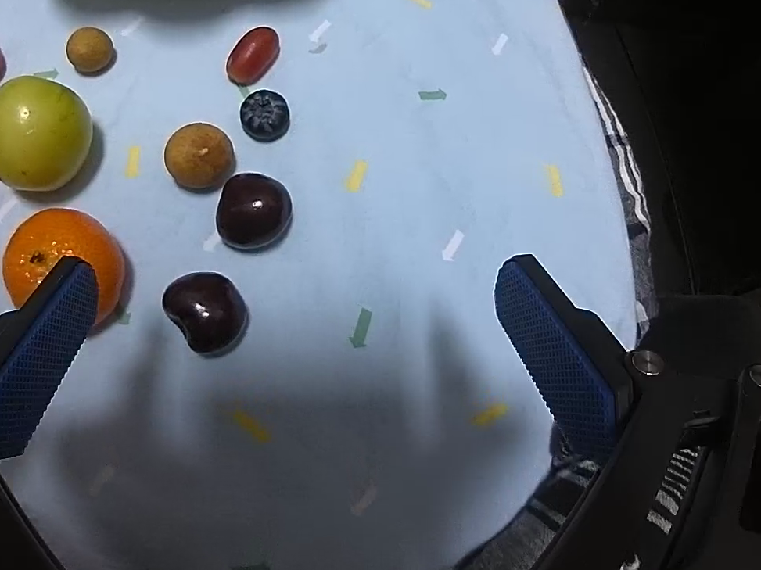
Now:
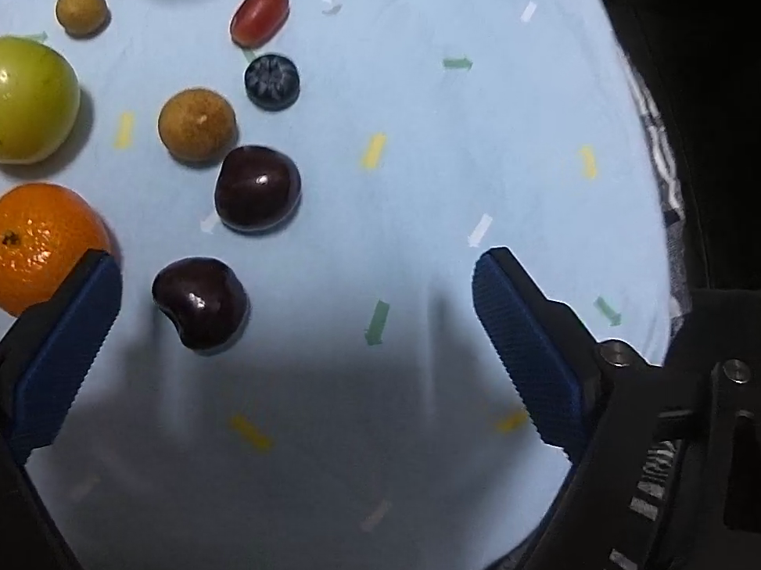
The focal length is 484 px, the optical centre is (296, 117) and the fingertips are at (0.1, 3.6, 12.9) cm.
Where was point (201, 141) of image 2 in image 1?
[203, 171]
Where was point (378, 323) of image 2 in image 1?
[362, 328]
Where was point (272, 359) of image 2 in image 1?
[268, 360]
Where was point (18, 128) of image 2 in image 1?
[39, 160]
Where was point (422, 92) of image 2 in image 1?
[400, 121]
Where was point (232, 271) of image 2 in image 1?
[232, 284]
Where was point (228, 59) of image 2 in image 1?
[225, 96]
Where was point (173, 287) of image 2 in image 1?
[180, 298]
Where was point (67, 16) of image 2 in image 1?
[77, 55]
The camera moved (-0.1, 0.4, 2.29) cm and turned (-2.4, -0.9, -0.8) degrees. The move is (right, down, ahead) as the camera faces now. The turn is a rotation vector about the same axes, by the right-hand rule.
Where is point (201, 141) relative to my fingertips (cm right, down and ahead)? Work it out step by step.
In image 1: (203, 171)
Lens distortion: too large to triangulate
Depth by eye ~ 16.5 cm
Right of the camera = (x - centre x) * depth / focal length = (201 - 296) * 16.5 / 484 = -3.2 cm
Down from the camera = (y - centre y) * depth / focal length = (141 - 117) * 16.5 / 484 = 0.8 cm
Offset = (right, down, depth) - fingertips = (-3.2, 0.8, 16.5) - (0.1, 3.6, 12.9) = (-3.3, -2.8, 3.6) cm
Would closing now pinch that exact spot? no
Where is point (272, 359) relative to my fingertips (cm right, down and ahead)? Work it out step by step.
In image 1: (268, 360)
Lens distortion: too large to triangulate
Depth by eye ~ 14.6 cm
Right of the camera ~ -0.8 cm
Down from the camera ~ 8.0 cm
Offset = (right, down, depth) - fingertips = (-0.8, 8.0, 14.6) - (0.1, 3.6, 12.9) = (-0.9, 4.4, 1.7) cm
Would closing now pinch that exact spot? no
